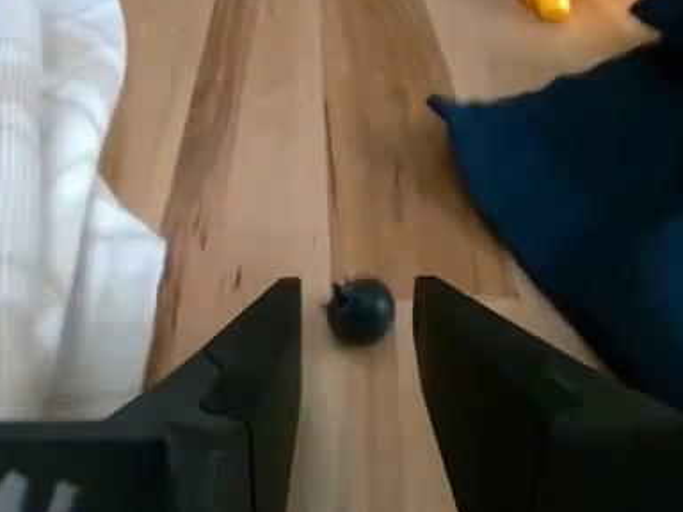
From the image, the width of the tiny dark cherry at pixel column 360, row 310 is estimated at 1.4 cm.
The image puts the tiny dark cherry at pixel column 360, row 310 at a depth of 12.0 cm.
